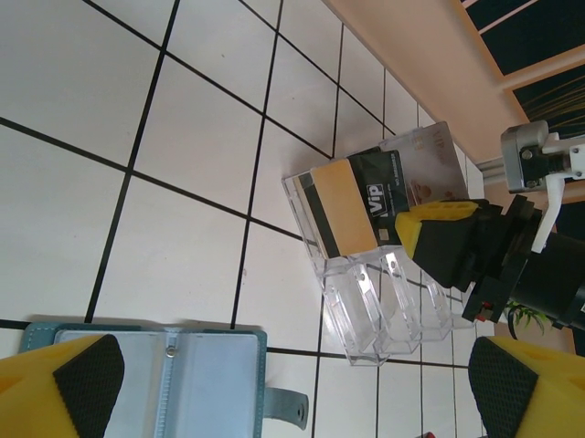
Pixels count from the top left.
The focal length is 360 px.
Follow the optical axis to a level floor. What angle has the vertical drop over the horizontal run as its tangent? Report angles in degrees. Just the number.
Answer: 43
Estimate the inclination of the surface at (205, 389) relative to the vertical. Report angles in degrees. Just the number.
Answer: 85
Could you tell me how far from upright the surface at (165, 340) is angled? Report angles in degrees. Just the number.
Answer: 65
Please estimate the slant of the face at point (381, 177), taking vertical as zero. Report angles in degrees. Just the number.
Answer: 35
